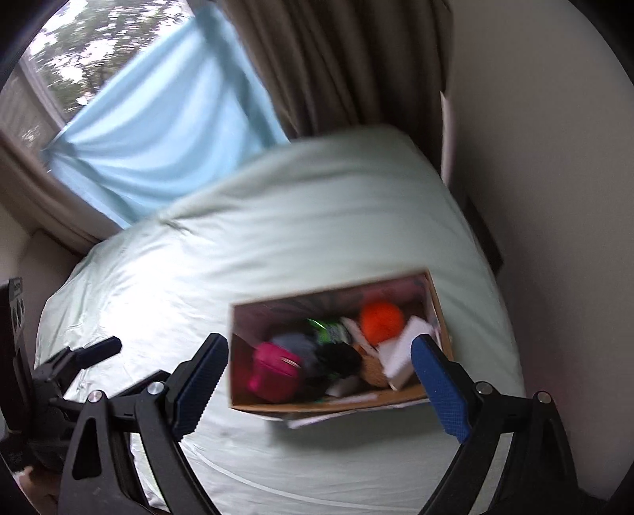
Input: Looking at this photo, is the spot at pixel (216, 454) farther from the camera than the spot at pixel (219, 273)? Write 1 for yes and 0 for no.
Output: 0
Input: What's the distance to the spot at pixel (470, 292) from the camera position in inches?
Output: 13.6 inches
Input: In terms of distance to the camera, which is greater: the spot at pixel (265, 237) or the spot at pixel (398, 276)?
Output: the spot at pixel (265, 237)
Input: Give the depth of the spot at pixel (373, 209) relative to the camera. (in inches)
Output: 19.0 inches
Input: Not the pixel distance, the real one: how far is the spot at pixel (219, 273) from the spot at pixel (265, 237) in inches?
Output: 5.4 inches
Input: Between the spot at pixel (402, 75) and the spot at pixel (216, 454), how far is it in inches?
Output: 40.3 inches
Input: Could you estimate how far the spot at pixel (402, 75) is from the camera in inches?
Output: 19.7 inches
